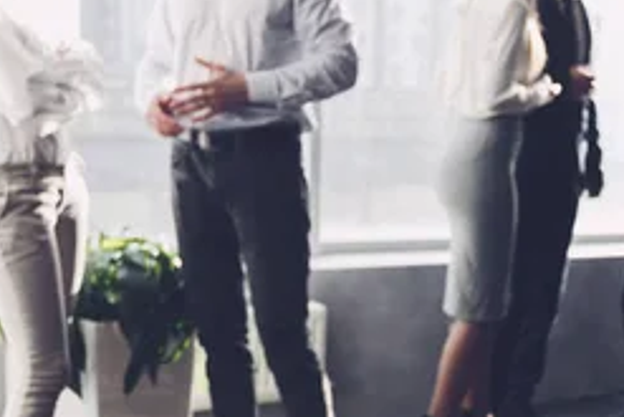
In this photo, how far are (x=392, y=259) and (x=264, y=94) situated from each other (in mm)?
1408

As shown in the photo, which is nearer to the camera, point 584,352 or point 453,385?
point 453,385

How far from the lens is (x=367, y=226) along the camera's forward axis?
4.29 meters

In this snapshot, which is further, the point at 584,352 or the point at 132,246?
the point at 584,352

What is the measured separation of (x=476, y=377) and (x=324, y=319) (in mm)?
629

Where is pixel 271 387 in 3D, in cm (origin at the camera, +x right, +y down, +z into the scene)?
(-12, 53, 384)

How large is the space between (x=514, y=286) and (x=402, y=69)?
93 centimetres

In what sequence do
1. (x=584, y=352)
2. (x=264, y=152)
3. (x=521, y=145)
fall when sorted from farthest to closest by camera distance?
(x=584, y=352) > (x=521, y=145) > (x=264, y=152)

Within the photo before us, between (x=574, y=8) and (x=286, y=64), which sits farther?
(x=574, y=8)

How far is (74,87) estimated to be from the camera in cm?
282

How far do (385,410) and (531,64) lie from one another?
1341mm

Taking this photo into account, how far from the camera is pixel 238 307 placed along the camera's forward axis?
10.2 feet

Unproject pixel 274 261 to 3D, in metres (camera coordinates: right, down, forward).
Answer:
(-0.08, 0.12, 2.93)

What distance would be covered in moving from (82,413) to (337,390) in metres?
1.02

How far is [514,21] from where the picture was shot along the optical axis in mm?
3276

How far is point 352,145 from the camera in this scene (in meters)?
4.23

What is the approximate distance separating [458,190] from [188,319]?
29.6 inches

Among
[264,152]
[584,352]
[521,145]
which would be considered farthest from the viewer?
[584,352]

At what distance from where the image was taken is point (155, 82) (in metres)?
3.30

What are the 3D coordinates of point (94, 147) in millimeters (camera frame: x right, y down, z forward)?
(-609, -168, 3815)

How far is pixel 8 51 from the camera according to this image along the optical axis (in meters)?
2.68

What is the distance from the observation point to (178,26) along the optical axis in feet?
10.4

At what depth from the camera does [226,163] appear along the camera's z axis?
2962 mm
